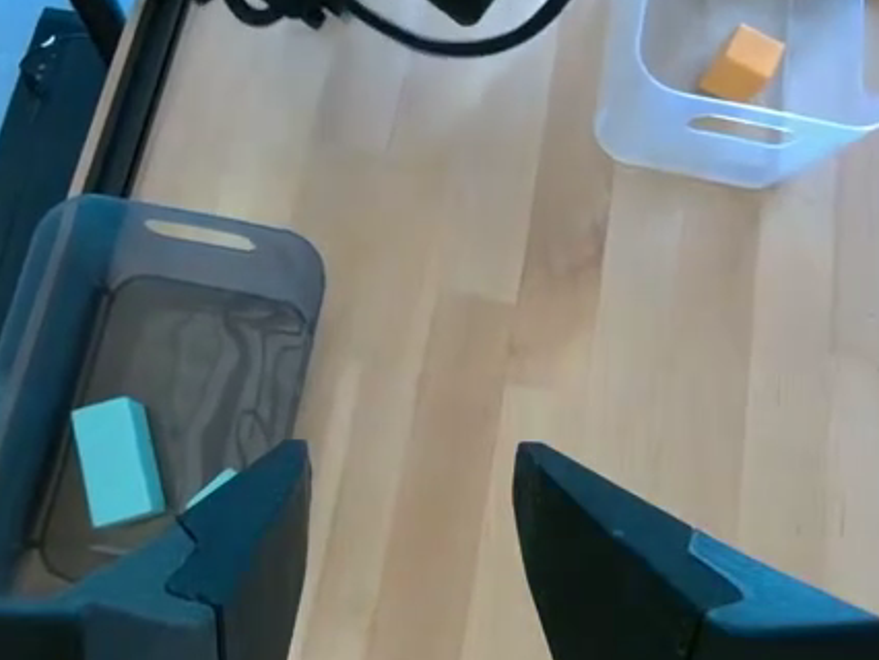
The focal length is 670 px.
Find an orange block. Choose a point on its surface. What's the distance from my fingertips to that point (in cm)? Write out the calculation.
Where the fingertips would meet: pixel (416, 471), depth: about 11.0 cm
Orange block: pixel (741, 62), depth: about 41.0 cm
Ahead = object depth - fingertip depth = 41.0 - 11.0 = 30.0 cm
Right of the fingertips: about 23.0 cm
Down from the fingertips: about -20.0 cm
Straight-line distance = sqrt(ahead^2 + right^2 + down^2) = sqrt(30.0^2 + 23.0^2 + (-20.0)^2) = 42.8 cm
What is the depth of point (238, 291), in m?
0.40
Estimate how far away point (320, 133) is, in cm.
43.1
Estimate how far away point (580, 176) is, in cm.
42.5
